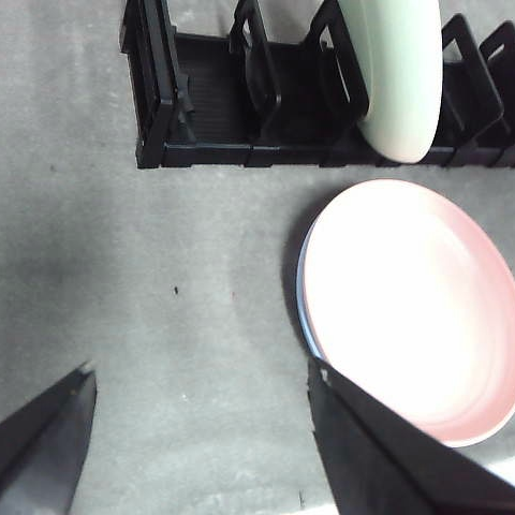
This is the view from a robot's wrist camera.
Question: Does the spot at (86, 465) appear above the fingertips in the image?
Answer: No.

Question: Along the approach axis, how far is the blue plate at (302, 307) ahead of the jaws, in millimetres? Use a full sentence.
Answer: Only counting the approach direction, the blue plate at (302, 307) is forward of the fingertip plane by 204 millimetres.

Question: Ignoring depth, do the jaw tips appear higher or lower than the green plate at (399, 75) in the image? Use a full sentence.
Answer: In the image, the jaw tips appear lower than the green plate at (399, 75).

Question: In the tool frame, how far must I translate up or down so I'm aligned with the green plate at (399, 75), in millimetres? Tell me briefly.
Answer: Move 71 millimetres up.

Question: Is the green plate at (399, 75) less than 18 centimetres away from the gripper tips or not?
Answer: no

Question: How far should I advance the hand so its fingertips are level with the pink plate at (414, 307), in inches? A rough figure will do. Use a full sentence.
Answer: The remaining forward travel before the fingers are even with the pink plate at (414, 307) is 10 inches.

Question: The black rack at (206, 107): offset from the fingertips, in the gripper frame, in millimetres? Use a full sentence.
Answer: Move 2 millimetres to the right, 47 millimetres up and 301 millimetres forward.

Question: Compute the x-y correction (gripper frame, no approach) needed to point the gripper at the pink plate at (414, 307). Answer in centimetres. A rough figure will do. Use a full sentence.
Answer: Move the gripper 17 centimetres to the right and 10 centimetres down.

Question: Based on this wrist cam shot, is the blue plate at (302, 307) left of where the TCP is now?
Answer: no

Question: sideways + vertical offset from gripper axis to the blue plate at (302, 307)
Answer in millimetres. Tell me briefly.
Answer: Go 68 millimetres to the right and 81 millimetres down.

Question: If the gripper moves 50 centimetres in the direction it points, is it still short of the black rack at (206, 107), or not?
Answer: no

